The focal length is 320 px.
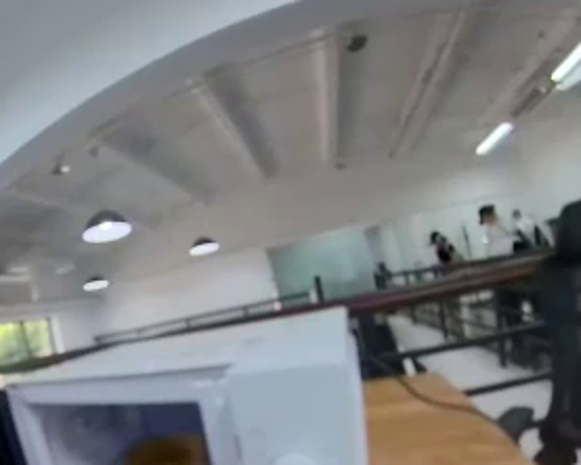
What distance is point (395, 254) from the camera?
5624mm

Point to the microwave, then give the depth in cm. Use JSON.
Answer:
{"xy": [280, 399], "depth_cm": 19.0}

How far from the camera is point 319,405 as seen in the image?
186 mm

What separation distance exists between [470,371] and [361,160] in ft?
13.259

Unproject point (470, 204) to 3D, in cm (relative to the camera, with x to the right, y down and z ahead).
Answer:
(315.1, -58.4, 567.5)

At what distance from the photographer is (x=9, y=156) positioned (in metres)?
1.334

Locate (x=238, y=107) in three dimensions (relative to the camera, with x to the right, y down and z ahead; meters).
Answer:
(-0.624, -1.672, 4.240)

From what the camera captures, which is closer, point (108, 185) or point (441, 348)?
point (441, 348)

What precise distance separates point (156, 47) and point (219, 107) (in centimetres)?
283.3

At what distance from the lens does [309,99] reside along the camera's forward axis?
447.5 cm

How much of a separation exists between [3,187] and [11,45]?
990 millimetres

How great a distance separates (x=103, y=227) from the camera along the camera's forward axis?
305.8cm

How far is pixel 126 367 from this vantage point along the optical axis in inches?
10.54

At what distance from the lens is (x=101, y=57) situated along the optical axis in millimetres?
1330

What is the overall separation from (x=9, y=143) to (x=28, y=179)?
2722 mm

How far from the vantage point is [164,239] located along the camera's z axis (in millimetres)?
5791

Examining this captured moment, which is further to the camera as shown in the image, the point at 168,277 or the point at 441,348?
the point at 168,277

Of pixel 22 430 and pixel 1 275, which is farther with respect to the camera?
pixel 1 275
